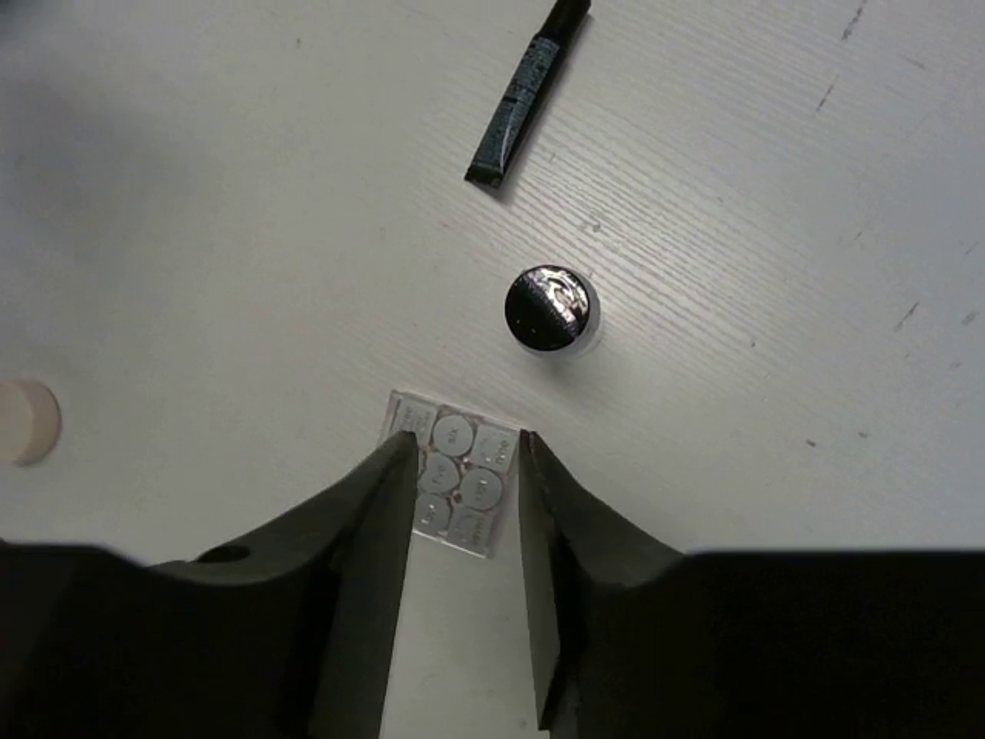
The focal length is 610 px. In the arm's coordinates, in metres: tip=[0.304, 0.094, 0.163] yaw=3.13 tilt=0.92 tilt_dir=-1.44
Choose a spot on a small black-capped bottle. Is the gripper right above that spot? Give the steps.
Small black-capped bottle: pixel (551, 300)
Spot straight below the gripper: (537, 419)
Error right in the image ≈ 0.014 m
Error up in the image ≈ 0.044 m
Image right, in the arm's axes = (cos(yaw), sin(yaw)) = (cos(3.13), sin(3.13)) = (-1.000, 0.012)
Image up, in the arm's axes = (-sin(yaw), cos(yaw)) = (-0.012, -1.000)
Move = error right × image right + error up × image up = 0.014 × (-1.000, 0.012) + 0.044 × (-0.012, -1.000) = (-0.015, -0.044) m
New position = tip + move = (0.304, 0.094) + (-0.015, -0.044) = (0.289, 0.050) m
Length of the move = √((-0.015)² + (-0.044)²) = 0.046 m
Lined up (within 0.02 m)? 0.046 ≥ 0.02, so no
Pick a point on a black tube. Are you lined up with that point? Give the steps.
Black tube: pixel (545, 54)
Spot straight below the gripper: (537, 419)
Error right in the image ≈ 0.005 m
Error up in the image ≈ 0.169 m
Image right, in the arm's axes = (cos(yaw), sin(yaw)) = (cos(3.13), sin(3.13)) = (-1.000, 0.012)
Image up, in the arm's axes = (-sin(yaw), cos(yaw)) = (-0.012, -1.000)
Move = error right × image right + error up × image up = 0.005 × (-1.000, 0.012) + 0.169 × (-0.012, -1.000) = (-0.007, -0.169) m
New position = tip + move = (0.304, 0.094) + (-0.007, -0.169) = (0.297, -0.075) m
Length of the move = √((-0.007)² + (-0.169)²) = 0.169 m
Lined up (within 0.02 m)? 0.169 ≥ 0.02, so no
